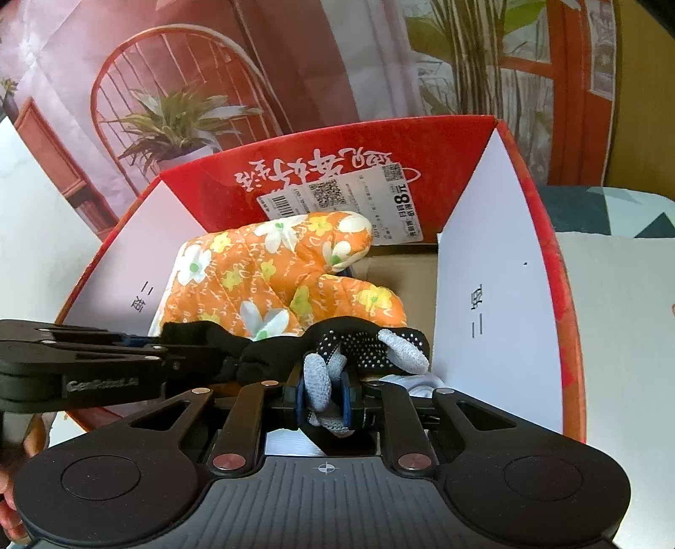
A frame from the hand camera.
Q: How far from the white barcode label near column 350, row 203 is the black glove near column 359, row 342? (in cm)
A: around 14.6 cm
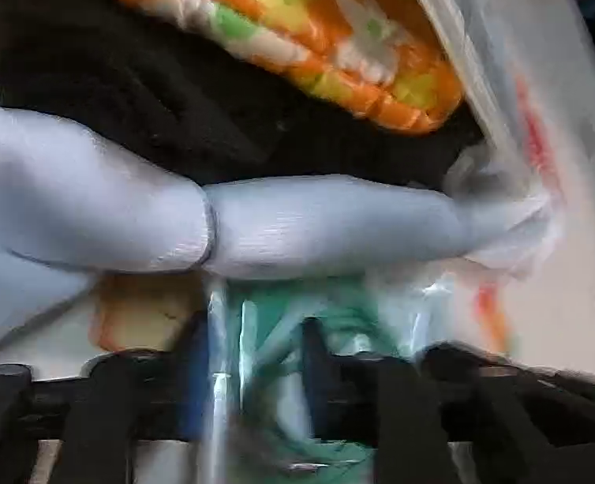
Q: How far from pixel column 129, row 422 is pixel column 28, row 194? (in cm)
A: around 4.5 cm
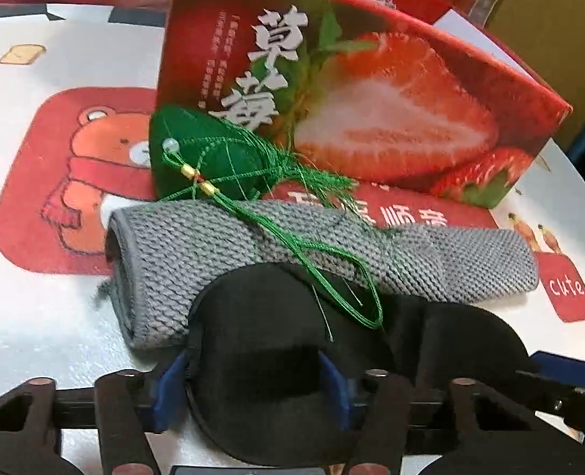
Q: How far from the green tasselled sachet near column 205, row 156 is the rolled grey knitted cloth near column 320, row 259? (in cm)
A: around 7.1 cm
